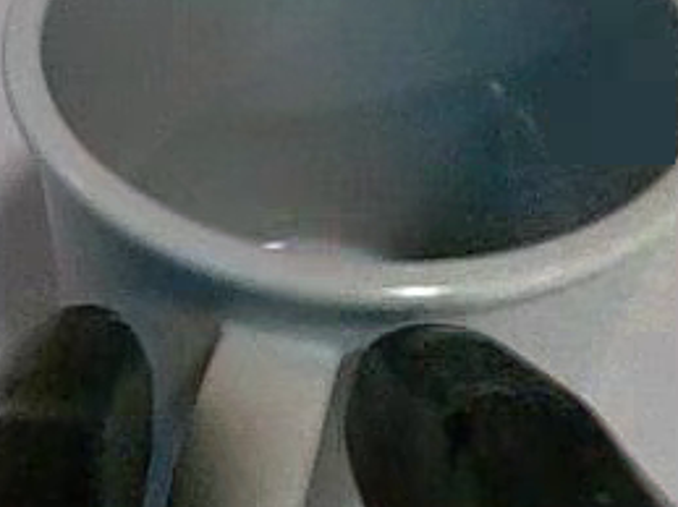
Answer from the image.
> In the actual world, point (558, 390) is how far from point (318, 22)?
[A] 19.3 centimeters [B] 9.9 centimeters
B
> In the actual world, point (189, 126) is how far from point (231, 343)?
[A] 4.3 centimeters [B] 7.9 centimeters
B
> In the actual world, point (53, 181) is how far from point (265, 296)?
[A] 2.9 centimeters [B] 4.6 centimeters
A
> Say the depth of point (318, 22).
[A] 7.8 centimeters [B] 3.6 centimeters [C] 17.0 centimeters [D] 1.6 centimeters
C
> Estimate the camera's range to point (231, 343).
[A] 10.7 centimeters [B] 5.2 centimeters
A
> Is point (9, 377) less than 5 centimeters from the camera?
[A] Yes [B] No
B
